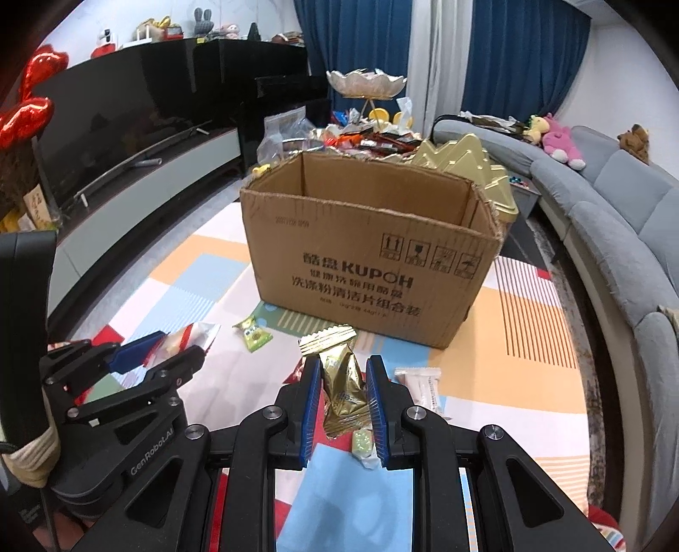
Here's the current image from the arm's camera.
depth reading for the surface at <500, 277>:
37.3cm.
depth reading for the surface at <222, 365>:
25.9cm.
camera range to the surface at <499, 139>:
136.9cm.
distance camera to the surface at <437, 178>:
28.3cm.
the surface at <328, 310> compared to the surface at <550, 242>, nearer:
The surface at <328, 310>.
